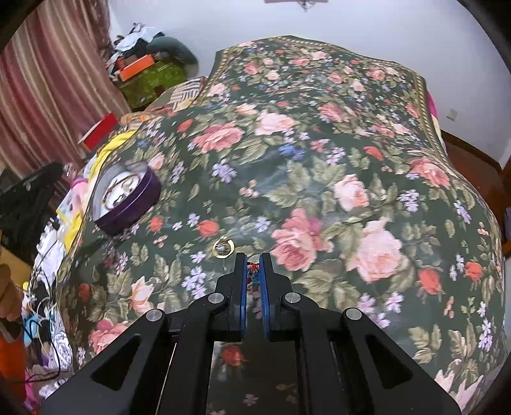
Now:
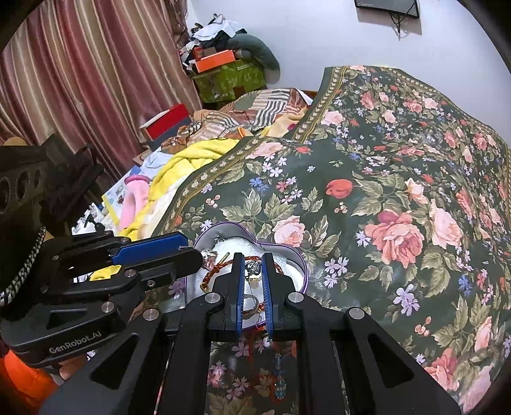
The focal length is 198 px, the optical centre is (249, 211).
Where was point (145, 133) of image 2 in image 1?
[83, 148]
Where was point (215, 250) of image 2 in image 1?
[111, 182]
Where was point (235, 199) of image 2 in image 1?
[128, 157]
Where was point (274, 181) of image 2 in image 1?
[151, 139]
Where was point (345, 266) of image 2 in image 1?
[182, 166]
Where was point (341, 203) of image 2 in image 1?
[183, 133]
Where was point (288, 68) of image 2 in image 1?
[205, 59]
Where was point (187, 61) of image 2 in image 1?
[113, 73]
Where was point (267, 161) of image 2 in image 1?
[149, 129]
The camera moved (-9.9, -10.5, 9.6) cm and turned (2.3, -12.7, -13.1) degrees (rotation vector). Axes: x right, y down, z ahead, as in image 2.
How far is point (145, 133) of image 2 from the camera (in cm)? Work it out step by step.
Same point in image 1: (83, 148)
Lens distortion: too large to triangulate
Estimated depth ≈ 96.2 cm
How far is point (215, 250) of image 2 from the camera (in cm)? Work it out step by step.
Same point in image 1: (111, 182)
Lens distortion: too large to triangulate
Estimated depth ≈ 17.6 cm
